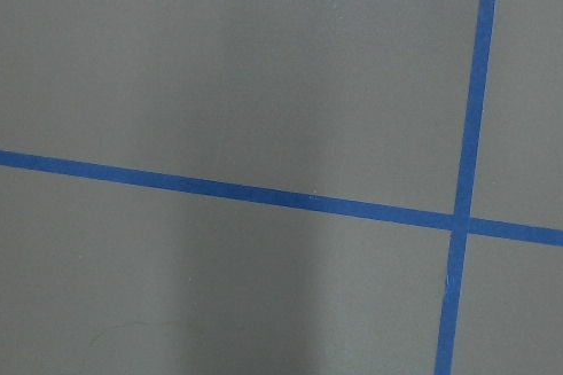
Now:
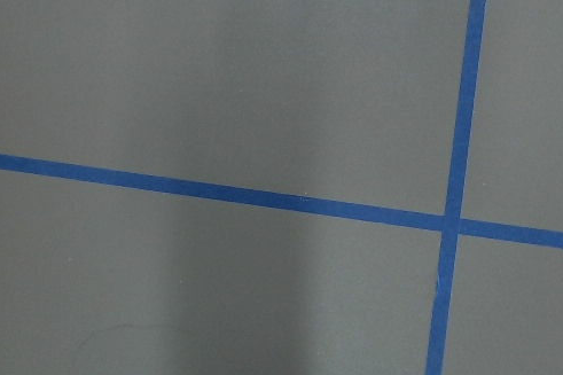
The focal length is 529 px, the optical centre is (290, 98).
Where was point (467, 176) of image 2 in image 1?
[476, 175]
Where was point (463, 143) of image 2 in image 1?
[473, 142]
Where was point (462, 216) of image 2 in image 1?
[471, 215]
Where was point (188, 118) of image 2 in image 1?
[197, 117]
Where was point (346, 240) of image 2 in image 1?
[355, 238]
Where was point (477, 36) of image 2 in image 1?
[487, 35]
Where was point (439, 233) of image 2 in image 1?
[449, 232]
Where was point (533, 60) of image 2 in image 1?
[543, 59]
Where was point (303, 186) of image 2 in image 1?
[312, 184]
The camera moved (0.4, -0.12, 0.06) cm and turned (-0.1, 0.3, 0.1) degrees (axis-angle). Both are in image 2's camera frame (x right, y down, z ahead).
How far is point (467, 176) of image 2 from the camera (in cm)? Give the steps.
Match in image 1: (476, 175)
Lens distortion: small
Corrected for the turn = (476, 175) rotated by (0.1, -0.3, -0.1) degrees = (473, 174)
Shift in x = 473 − 467 = 6 px, too small to triangulate
Depth by eye ≈ 34.0 cm
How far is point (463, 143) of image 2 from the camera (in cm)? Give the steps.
Match in image 1: (473, 142)
Lens distortion: small
Corrected for the turn = (473, 142) rotated by (0.1, -0.3, -0.1) degrees = (470, 141)
Shift in x = 470 − 463 = 7 px, too small to triangulate
Depth by eye ≈ 34.1 cm
